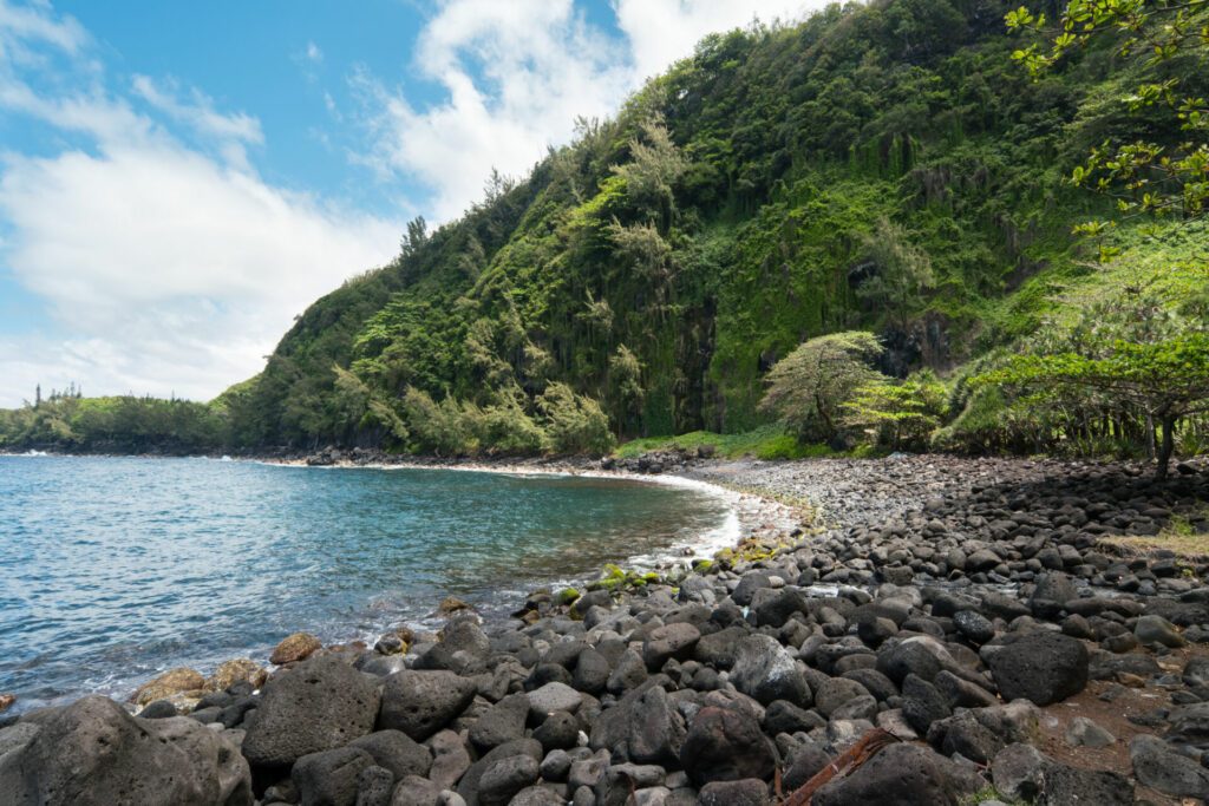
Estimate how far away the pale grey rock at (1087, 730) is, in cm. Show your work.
Opposite edges: (1065, 730), (1115, 740)
True size ≈ 32.7 cm
Size in the image = √((1115 − 1065)² + (740 − 730)²) = 51 px
Focal length ≈ 540 px
Depth = focal length × true size ÷ size in the image = 540 × 32.7 ÷ 51 = 346.2 cm
